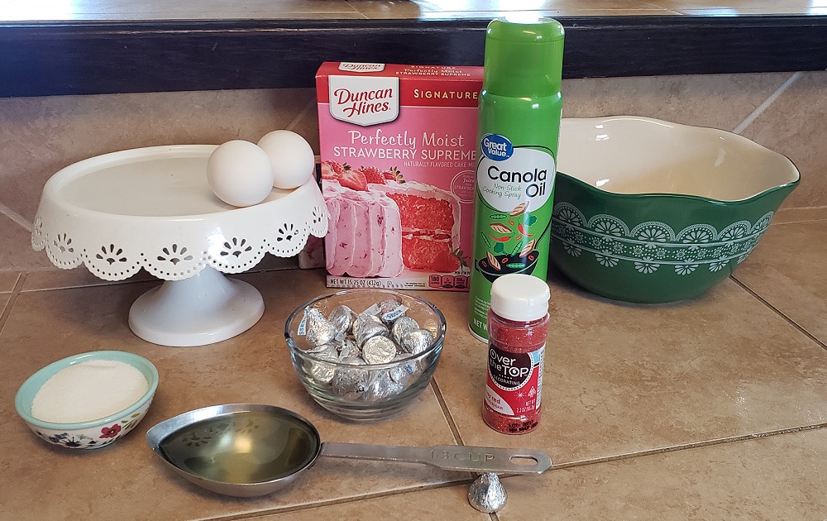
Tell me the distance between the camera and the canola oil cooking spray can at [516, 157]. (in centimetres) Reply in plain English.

It's 86.7 cm away.

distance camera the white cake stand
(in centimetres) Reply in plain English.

About 84.7 cm.

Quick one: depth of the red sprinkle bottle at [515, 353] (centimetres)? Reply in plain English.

Around 79.6 cm.

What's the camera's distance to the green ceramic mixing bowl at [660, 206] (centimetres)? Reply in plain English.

Roughly 92.2 cm.

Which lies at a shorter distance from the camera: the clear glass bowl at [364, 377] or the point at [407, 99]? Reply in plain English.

The clear glass bowl at [364, 377] is closest.

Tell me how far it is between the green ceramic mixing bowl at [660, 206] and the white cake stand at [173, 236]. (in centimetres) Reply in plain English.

My estimate is 39.1 cm.

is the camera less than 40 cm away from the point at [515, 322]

No

